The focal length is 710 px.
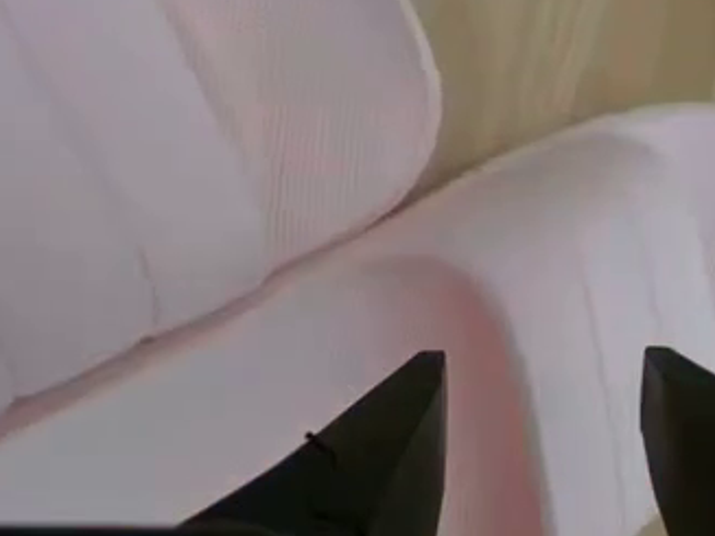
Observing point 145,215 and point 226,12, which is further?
point 226,12

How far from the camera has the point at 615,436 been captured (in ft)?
0.478

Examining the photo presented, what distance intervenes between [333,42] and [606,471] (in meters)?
0.112

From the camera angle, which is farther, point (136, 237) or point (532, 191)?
point (532, 191)

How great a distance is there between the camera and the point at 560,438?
0.138 m

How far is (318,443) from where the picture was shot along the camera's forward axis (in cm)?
7.4

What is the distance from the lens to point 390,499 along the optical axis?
64 mm

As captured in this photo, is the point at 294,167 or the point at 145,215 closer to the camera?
the point at 145,215

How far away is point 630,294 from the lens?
14.7 cm

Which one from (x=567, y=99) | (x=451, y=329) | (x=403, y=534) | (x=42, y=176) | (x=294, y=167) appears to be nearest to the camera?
(x=403, y=534)

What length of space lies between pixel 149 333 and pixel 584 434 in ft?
0.288

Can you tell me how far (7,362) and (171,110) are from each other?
4.7 centimetres

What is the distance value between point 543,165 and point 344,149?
0.046 m

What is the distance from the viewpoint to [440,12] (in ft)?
0.621

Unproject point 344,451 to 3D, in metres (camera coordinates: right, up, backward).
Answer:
(-0.001, -0.018, -0.071)

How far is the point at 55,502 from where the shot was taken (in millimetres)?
139

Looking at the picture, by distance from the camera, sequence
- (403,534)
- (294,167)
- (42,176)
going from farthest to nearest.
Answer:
1. (294,167)
2. (42,176)
3. (403,534)

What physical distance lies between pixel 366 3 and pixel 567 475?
0.113 meters

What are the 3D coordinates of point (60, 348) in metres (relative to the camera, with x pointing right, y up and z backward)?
(-0.048, -0.013, -0.124)

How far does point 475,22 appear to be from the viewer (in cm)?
19.2

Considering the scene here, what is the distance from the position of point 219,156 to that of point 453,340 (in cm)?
5.6

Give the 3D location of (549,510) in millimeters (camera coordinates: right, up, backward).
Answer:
(39, -49, -138)

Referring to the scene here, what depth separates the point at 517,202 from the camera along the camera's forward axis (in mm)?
148
